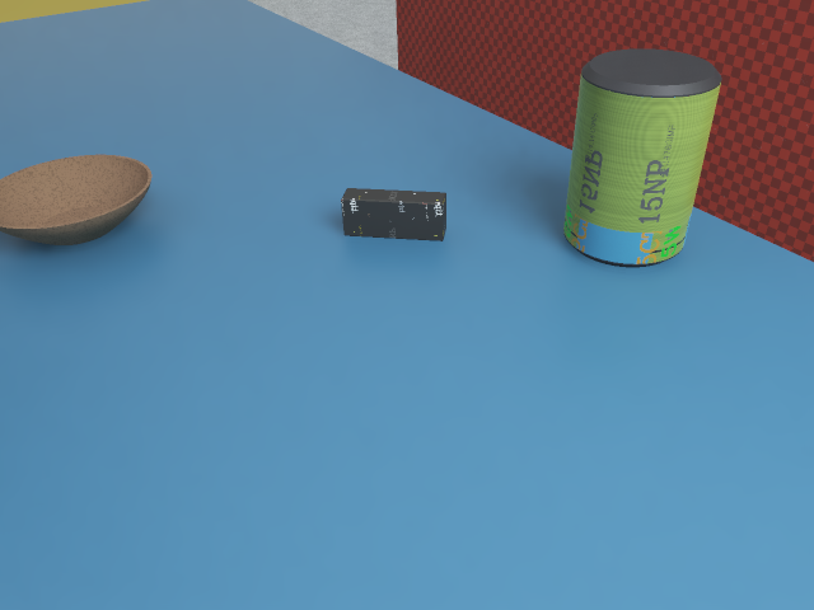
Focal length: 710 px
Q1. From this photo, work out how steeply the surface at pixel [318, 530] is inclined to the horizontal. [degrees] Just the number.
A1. 0

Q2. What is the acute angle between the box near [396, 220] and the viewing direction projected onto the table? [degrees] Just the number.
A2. 79

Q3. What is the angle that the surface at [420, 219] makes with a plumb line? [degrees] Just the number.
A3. 0

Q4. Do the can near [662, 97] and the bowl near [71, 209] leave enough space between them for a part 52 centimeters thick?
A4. no

